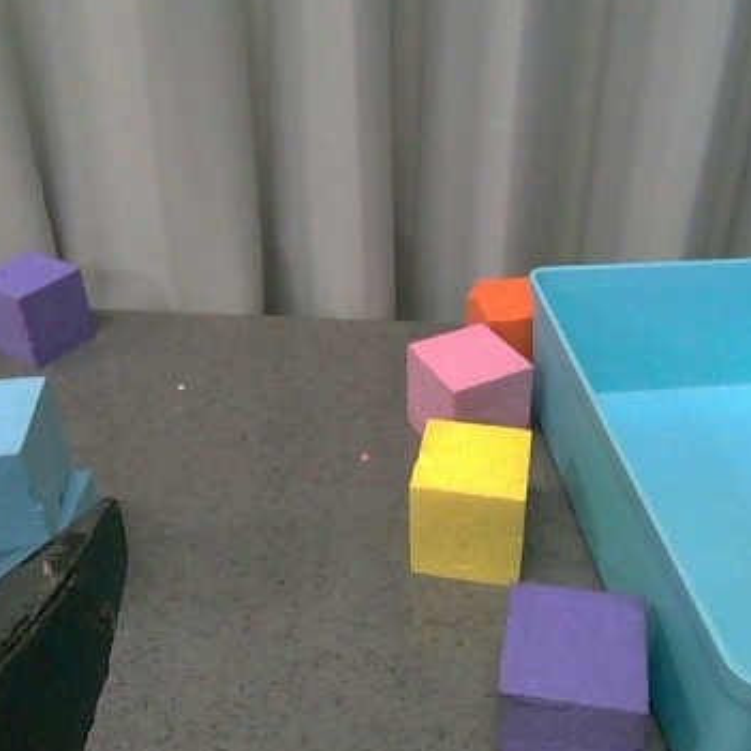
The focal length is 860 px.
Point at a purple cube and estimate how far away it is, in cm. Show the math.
Location: (574, 651)
Opposite edges: (498, 686), (648, 697)
Span in the image = sqrt((648 - 498)^2 + (697 - 686)^2) = 150 px
Physical span ≈ 5.8 cm
Distance from the camera = focal length * physical span / span in the image = 860 * 5.8 / 150 = 33.3 cm
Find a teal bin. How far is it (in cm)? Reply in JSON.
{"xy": [722, 396], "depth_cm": 60.8}
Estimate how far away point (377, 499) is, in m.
0.52
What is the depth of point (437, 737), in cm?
38.2
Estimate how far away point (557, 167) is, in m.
0.70
